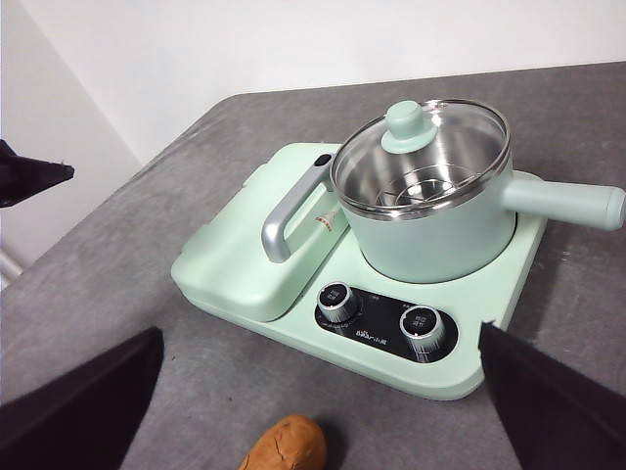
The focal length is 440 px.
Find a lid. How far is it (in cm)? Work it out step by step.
Pixel: (424, 157)
Edges: (335, 159), (507, 159)
Apparent size = 507 - 335 = 172 px
Real size: about 15.6 cm
Depth = focal length * real size / apparent size = 440 * 15.6 / 172 = 39.9 cm
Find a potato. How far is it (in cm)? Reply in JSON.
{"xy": [291, 445], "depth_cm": 34.3}
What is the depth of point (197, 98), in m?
1.161
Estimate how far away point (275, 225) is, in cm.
42.4
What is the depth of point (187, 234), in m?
0.707
